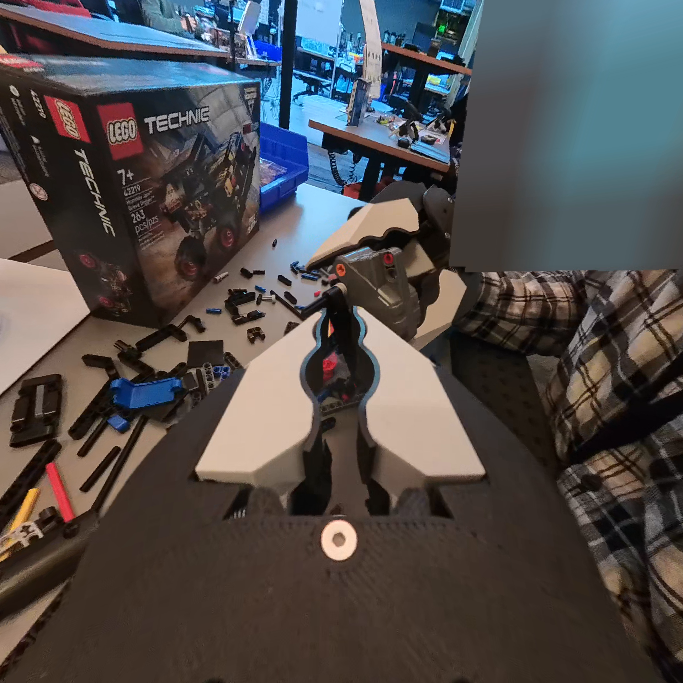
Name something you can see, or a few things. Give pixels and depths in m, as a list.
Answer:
- blue panel (146,392): 0.236 m
- grey table (318,210): 0.588 m
- blue bin (282,163): 0.605 m

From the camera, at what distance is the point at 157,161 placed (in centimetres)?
22.8

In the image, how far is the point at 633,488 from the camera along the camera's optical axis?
19.4cm

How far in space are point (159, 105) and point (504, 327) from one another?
1.293 ft

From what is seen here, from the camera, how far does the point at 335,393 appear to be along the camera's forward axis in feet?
0.930

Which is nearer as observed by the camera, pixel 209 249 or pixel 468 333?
pixel 209 249

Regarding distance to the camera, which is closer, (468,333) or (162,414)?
(162,414)

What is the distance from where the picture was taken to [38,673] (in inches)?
1.55

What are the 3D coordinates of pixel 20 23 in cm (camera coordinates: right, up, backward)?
(-191.9, 189.8, -171.1)

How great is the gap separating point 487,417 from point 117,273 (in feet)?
0.987

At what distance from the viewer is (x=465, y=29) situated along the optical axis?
14.908 feet

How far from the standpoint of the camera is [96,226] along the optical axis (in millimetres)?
220

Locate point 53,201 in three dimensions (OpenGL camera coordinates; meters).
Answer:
(-0.211, 0.102, -0.210)

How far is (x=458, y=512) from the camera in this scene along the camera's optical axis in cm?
5.7

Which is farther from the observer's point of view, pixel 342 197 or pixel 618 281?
pixel 342 197

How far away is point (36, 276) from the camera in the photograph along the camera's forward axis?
30.5 cm

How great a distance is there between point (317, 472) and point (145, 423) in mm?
143

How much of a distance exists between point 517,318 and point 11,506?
45.7 cm
